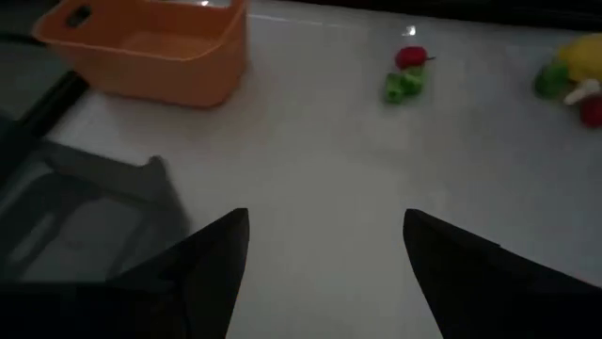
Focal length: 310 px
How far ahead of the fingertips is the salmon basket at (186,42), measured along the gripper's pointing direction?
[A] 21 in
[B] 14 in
B
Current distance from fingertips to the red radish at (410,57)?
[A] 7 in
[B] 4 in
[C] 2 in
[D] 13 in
D
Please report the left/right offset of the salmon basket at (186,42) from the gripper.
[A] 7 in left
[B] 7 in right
A
